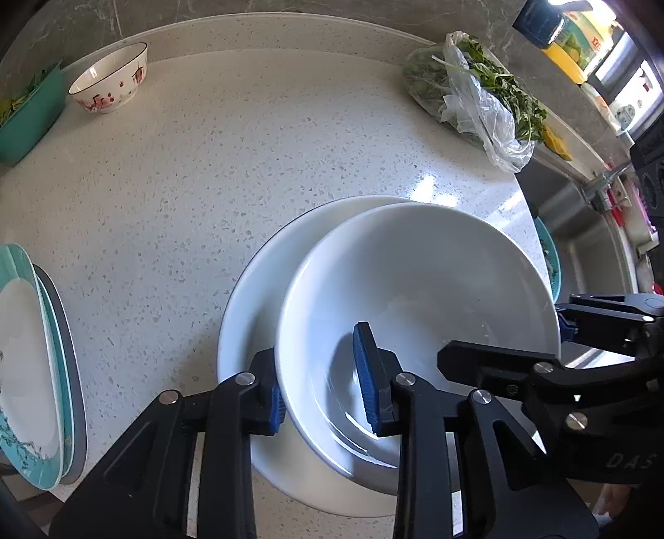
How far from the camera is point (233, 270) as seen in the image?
15.1 cm

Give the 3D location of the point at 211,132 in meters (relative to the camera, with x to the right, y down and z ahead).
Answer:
(-0.101, -0.124, 0.186)

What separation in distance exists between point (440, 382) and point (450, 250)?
7.9 centimetres

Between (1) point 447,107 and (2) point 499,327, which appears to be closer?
(2) point 499,327

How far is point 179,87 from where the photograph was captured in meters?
0.202

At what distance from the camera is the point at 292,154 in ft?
0.627

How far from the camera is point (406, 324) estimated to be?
139 millimetres

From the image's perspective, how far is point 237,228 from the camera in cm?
16.2

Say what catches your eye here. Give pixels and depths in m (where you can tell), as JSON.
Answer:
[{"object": "speckled countertop", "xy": [208, 166], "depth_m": 0.173}, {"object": "patterned bowl", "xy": [110, 79]}, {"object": "teal container", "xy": [29, 120]}, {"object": "sink", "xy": [589, 232]}, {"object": "larger white bowl", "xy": [257, 299]}]

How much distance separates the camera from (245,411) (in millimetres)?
67

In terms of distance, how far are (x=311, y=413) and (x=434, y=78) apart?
0.391 m

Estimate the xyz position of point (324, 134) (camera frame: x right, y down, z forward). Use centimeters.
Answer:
(-0.1, -12.4, 20.6)

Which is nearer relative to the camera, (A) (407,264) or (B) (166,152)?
(A) (407,264)

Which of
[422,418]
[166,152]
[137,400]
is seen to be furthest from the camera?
[166,152]

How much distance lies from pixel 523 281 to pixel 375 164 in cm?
14.9

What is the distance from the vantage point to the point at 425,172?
8.63 inches

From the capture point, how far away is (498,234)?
12.0cm

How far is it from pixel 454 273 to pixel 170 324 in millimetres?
167
